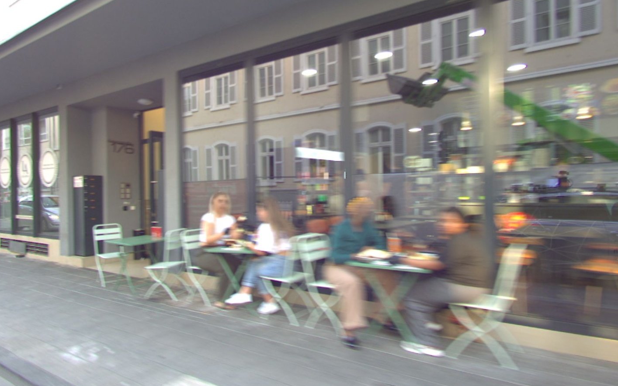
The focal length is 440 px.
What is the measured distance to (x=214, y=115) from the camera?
6.88 metres

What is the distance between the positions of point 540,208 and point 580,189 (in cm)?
74

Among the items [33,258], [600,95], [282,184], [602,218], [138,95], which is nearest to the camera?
[602,218]

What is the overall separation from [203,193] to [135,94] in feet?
7.62

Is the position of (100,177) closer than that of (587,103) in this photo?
No

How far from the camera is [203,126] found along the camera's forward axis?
6.68 meters

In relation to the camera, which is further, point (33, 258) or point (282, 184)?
point (282, 184)

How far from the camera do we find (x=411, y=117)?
16522 mm

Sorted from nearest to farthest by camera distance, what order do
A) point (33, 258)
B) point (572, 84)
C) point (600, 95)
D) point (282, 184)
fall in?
point (600, 95) < point (33, 258) < point (572, 84) < point (282, 184)

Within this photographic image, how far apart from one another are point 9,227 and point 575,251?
1220 centimetres

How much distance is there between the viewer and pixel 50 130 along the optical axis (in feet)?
42.1

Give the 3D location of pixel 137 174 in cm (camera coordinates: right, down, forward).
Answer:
(-361, -38, 885)

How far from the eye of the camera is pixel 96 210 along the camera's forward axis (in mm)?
8200

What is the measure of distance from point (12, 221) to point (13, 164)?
1.87 meters

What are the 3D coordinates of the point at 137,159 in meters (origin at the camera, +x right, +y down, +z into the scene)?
(-3.61, -0.68, 8.87)

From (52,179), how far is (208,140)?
413cm

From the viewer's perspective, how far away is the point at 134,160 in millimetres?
8821

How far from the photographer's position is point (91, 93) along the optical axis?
7.60 metres

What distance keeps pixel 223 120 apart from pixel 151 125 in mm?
2903

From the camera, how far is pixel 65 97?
821cm

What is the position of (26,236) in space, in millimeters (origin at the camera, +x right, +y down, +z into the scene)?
(-6373, 953, 9321)

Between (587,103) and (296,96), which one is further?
(296,96)

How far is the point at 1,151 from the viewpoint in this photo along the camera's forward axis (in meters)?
10.4
